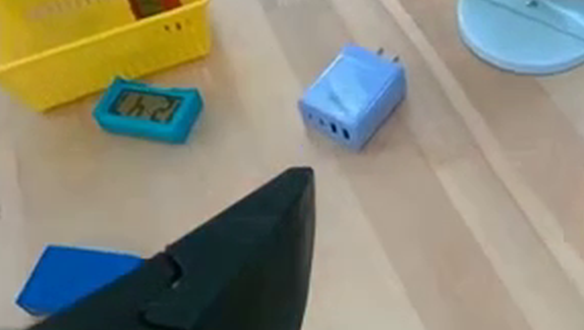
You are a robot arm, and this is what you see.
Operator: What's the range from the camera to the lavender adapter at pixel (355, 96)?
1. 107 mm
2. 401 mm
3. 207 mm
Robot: 2
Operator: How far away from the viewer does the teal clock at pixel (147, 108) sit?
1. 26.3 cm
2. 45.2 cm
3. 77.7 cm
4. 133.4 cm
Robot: 2
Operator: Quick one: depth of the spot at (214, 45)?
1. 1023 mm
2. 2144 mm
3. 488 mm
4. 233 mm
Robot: 3
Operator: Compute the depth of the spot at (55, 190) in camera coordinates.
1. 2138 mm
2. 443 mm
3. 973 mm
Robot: 2
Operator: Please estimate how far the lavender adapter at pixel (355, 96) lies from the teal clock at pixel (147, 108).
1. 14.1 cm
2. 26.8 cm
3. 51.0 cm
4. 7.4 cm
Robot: 1
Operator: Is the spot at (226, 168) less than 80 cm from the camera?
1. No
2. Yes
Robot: 2
